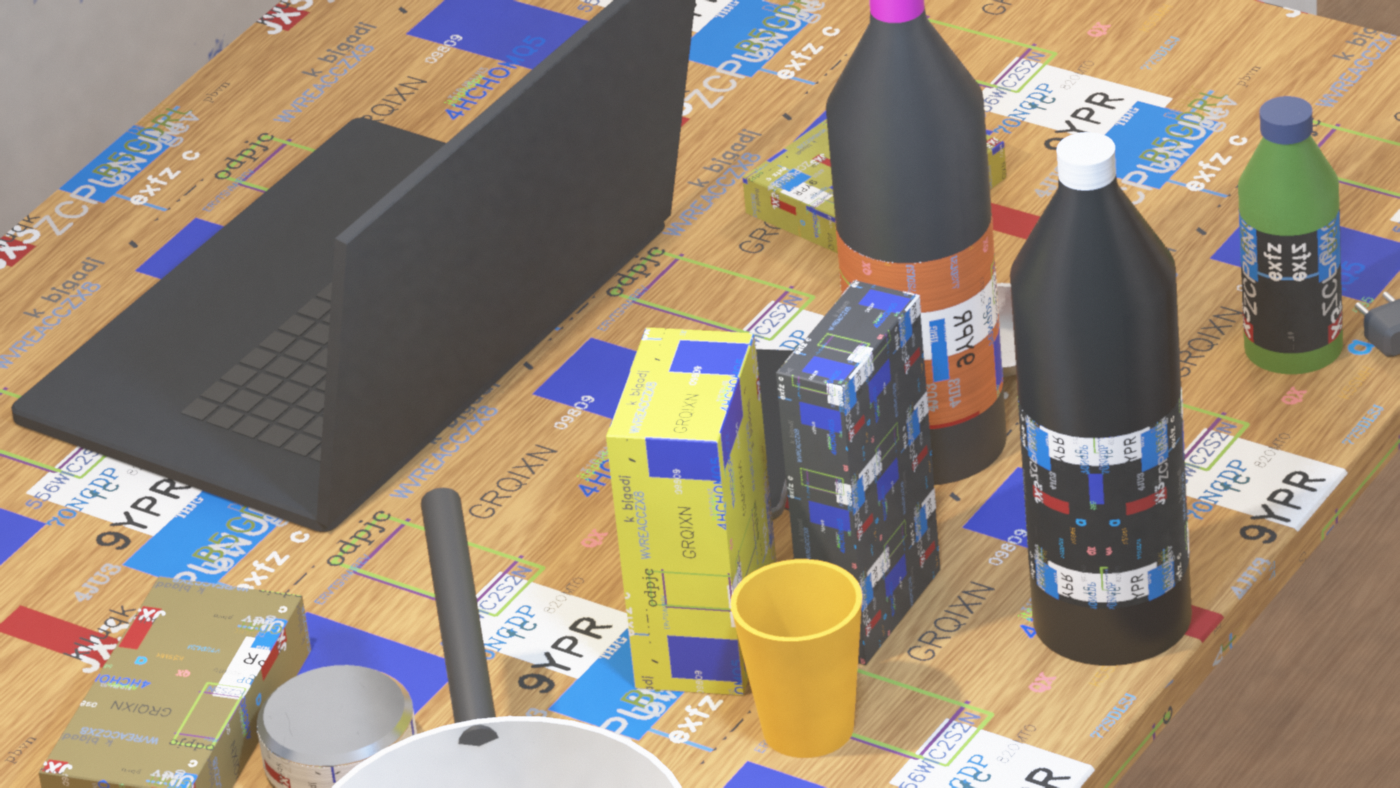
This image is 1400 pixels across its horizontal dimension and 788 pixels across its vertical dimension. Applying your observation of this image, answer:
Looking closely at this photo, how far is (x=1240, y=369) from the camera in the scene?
3489 millimetres

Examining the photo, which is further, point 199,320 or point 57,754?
point 199,320

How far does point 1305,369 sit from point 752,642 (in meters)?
0.457

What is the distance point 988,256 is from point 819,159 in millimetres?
311

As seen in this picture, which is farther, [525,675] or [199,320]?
[199,320]

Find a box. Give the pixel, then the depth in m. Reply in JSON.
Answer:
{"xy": [863, 453], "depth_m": 3.228}

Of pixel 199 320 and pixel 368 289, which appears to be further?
pixel 199 320

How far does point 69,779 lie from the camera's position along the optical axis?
321.4 cm

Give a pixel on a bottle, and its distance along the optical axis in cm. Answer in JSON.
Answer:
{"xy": [1290, 245], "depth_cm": 342.7}

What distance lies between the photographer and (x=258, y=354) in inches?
140.25

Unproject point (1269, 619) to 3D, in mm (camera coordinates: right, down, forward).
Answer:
(442, 175, 4659)

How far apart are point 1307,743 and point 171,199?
119.1 cm

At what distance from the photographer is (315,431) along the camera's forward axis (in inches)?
137.58

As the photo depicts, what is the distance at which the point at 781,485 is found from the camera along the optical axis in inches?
134.73

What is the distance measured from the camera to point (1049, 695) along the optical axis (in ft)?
10.702

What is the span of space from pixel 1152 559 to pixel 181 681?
53.2 centimetres

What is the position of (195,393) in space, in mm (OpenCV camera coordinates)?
(-297, 0, 3537)

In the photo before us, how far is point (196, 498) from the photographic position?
3.473 metres

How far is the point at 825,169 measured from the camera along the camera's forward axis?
11.954 ft
